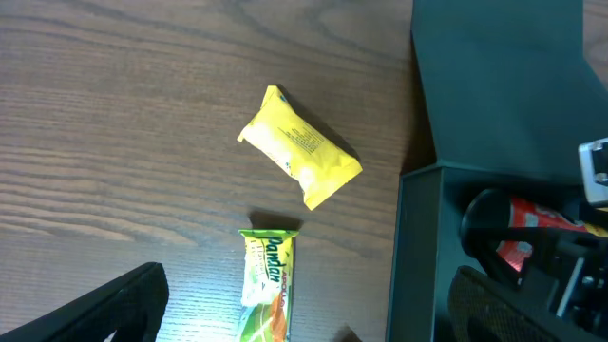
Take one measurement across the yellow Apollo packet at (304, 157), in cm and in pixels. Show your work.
Physical size ≈ 10.2 cm
Opposite edges: (258, 113), (337, 189)
Apparent size = √((337 - 258)² + (189 - 113)²) = 110 px
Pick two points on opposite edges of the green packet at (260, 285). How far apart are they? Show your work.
Physical size ≈ 4.7 cm
Opposite edges: (243, 285), (291, 287)
Apparent size = √((291 - 243)² + (287 - 285)²) = 48 px
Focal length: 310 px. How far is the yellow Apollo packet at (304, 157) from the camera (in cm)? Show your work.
Distance = focal length × physical size / apparent size = 310 × 10.2 / 110 = 28.7 cm
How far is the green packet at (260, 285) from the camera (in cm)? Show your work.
Distance = focal length × physical size / apparent size = 310 × 4.7 / 48 = 30.4 cm
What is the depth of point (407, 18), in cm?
34.1
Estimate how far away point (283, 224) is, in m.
0.306
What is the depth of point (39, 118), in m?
0.301
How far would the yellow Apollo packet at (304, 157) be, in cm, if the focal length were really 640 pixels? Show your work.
Distance = focal length × physical size / apparent size = 640 × 10.2 / 110 = 59.3 cm
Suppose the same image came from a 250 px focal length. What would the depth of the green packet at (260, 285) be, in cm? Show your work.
Distance = focal length × physical size / apparent size = 250 × 4.7 / 48 = 24.5 cm
